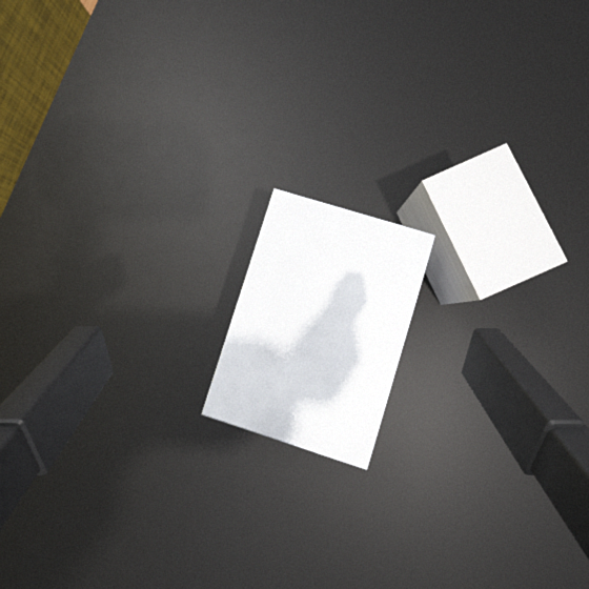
Estimate the camera's range to the surface at (248, 476). Don't use digits.

Twenty-three centimetres.

Between the box seen at (319, 327) and the block seen at (481, 228), how far is it? Don't use digits.

Nine centimetres.

In three-dimensional space, how far apart are the surface at (207, 1) and the surface at (139, 281)? Don't use digits.

Twenty centimetres.

Compute the depth of the block seen at (481, 228) in camera coordinates. Don't use digits.

Eighteen centimetres.

closest to cam between the surface at (139, 281) and the box seen at (319, 327)?

The box seen at (319, 327).

Give me the direct distance from the surface at (428, 516) to the surface at (248, 476). Don't use digits.

Eleven centimetres.

What depth would a depth sensor at the camera report for the surface at (24, 186)? Don't use digits.

Twenty-five centimetres.

At what distance from the camera does the surface at (40, 247) appear? Don't use digits.

Twenty-five centimetres.

